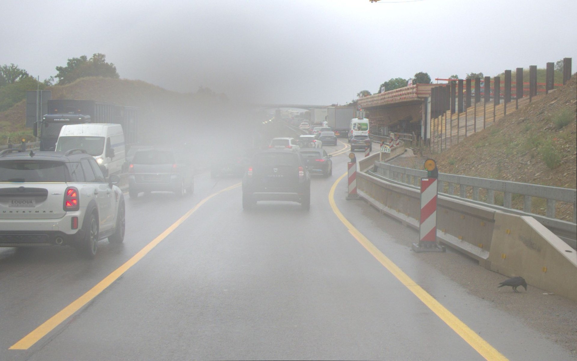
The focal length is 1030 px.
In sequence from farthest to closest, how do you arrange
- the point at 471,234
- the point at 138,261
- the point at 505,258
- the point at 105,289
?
the point at 471,234, the point at 138,261, the point at 505,258, the point at 105,289

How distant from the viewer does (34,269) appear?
13956mm

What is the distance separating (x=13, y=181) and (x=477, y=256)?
23.9ft

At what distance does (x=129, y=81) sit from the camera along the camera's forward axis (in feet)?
46.3

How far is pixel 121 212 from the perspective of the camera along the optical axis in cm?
1414

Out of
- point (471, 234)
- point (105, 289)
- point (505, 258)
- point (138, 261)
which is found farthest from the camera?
point (471, 234)

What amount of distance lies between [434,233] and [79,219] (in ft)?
19.1

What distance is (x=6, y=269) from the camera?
13.9 metres

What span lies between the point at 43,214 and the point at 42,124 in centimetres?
122

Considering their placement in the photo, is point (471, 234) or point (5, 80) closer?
point (5, 80)

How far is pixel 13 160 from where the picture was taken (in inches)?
550

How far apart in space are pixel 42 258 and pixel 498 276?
20.1 feet

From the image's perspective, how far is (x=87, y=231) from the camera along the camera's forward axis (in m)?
14.0

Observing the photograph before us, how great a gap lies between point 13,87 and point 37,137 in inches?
29.1

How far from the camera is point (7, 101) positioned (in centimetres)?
1393

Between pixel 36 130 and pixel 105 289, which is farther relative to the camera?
pixel 36 130

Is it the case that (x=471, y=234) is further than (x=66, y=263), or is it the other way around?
(x=471, y=234)

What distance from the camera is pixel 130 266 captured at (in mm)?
14180

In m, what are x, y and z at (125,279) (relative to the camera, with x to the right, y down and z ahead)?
(-2.05, 1.30, 13.12)

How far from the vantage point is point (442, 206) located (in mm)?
16559

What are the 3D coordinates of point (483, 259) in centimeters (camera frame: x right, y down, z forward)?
(315, 131, 1644)

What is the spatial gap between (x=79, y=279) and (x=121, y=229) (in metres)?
0.87

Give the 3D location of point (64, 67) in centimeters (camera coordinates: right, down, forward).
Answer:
(-304, -149, 1411)
